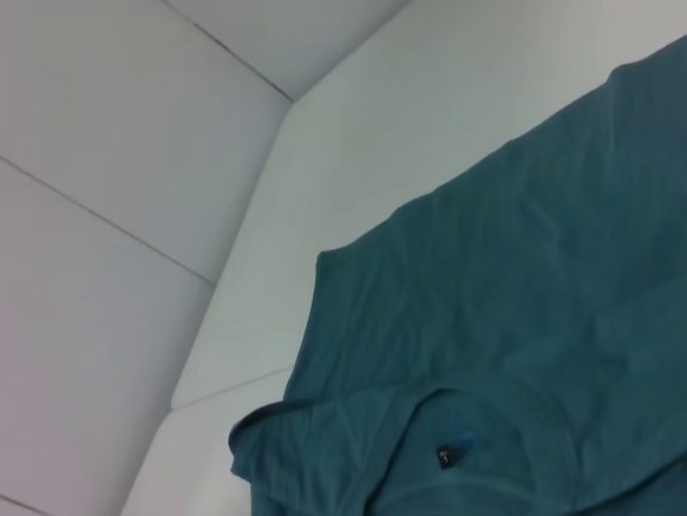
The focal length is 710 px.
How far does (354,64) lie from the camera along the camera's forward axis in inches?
44.06

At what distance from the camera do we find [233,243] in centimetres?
115.7

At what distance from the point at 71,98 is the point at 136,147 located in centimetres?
11.1

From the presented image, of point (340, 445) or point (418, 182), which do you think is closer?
point (340, 445)

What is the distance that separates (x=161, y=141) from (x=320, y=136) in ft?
0.837

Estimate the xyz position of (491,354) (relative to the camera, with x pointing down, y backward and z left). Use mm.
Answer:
(67, -493, -102)

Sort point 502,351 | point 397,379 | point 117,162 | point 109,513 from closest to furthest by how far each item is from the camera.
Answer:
point 502,351 → point 397,379 → point 109,513 → point 117,162

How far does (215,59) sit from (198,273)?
1.232 ft

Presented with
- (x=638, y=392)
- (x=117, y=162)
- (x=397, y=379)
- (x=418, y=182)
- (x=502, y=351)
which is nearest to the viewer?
(x=638, y=392)

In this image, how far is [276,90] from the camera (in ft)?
4.200

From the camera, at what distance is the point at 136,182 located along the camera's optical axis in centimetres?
107.7

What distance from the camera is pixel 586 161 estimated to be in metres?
0.526

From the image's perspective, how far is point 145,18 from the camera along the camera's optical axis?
3.780ft

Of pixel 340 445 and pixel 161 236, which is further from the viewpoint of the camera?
pixel 161 236

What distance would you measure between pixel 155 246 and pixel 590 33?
0.694m

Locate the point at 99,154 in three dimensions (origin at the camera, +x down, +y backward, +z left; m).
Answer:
(-0.152, -1.052, 0.356)

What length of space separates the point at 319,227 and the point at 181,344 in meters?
0.323

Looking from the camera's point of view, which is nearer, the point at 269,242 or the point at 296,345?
the point at 296,345

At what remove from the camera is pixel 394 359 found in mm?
587

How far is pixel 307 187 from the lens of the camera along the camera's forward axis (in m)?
0.994

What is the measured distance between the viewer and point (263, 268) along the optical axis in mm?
961

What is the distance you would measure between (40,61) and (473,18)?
2.007ft

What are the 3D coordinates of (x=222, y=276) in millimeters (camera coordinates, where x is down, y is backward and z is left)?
(29, -1089, 184)
